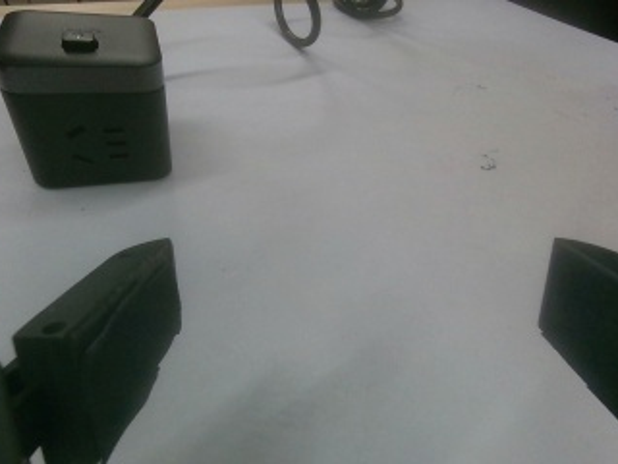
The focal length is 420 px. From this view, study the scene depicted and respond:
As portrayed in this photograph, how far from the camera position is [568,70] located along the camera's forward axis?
0.42m

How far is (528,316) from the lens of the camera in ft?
0.57

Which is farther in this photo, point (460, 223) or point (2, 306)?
point (460, 223)

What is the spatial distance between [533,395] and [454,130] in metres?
0.19

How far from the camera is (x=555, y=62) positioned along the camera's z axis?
0.43 m

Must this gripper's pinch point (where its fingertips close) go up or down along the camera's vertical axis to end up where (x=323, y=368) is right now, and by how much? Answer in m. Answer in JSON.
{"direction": "down", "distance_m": 0.040}

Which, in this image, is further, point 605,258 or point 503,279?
point 503,279

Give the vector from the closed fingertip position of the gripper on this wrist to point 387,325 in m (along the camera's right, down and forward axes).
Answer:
(0.018, 0.029, 0.049)

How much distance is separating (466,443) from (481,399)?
0.02m

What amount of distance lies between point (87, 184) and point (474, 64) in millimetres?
351

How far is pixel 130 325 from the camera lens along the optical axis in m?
0.07

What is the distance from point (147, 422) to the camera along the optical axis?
4.91 inches

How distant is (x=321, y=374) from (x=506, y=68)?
37.6 cm

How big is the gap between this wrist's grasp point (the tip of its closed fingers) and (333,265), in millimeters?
68

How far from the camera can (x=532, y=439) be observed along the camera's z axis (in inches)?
5.36

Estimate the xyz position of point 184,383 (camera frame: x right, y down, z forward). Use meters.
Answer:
(-0.040, 0.049, 0.135)

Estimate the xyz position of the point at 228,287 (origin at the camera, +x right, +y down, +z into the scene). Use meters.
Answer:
(-0.031, 0.022, 0.165)

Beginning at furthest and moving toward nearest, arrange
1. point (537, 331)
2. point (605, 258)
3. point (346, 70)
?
point (346, 70) > point (537, 331) > point (605, 258)

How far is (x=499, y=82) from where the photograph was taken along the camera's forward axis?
367mm

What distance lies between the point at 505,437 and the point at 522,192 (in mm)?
154

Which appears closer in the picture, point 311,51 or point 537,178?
point 537,178

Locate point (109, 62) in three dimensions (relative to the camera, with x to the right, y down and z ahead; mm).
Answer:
(-77, -65, 163)

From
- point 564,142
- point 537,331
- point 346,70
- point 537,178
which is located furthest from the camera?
point 346,70

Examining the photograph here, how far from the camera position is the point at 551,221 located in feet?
0.74

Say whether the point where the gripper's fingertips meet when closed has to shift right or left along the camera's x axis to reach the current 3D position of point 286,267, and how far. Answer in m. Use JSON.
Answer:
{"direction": "left", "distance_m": 0.022}

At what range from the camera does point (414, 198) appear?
0.23 meters

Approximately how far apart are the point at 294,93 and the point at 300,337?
19.6 centimetres
